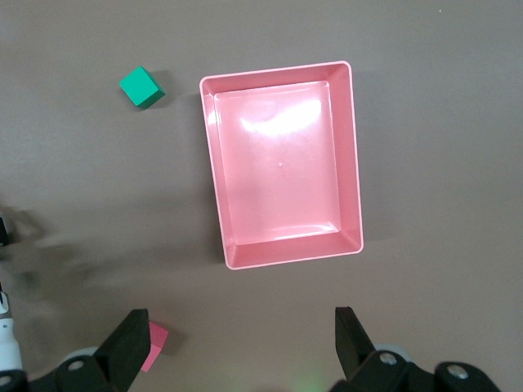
Q: Suppose the picture is shown in a mirror. Does the green cube located at (139, 85) then appear on the right?
A: Yes
Q: Want the green cube located at (139, 85) farther from the image centre? Push it from which side, left or right?
A: Right
